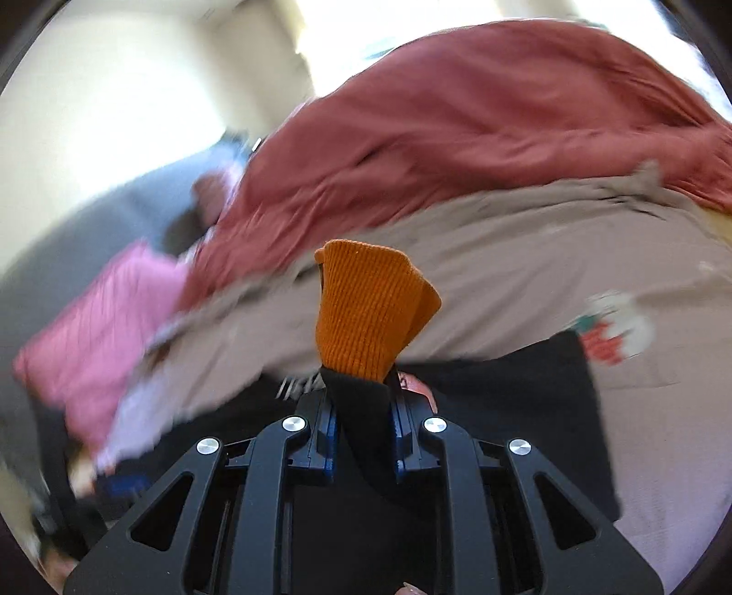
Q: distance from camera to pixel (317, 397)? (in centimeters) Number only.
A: 9.4
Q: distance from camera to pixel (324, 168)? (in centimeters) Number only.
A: 53.0
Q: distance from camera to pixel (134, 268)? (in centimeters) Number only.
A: 69.2
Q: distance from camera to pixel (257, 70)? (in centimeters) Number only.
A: 185.9
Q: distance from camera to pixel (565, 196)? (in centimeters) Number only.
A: 34.0
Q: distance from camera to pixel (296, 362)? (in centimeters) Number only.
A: 35.8
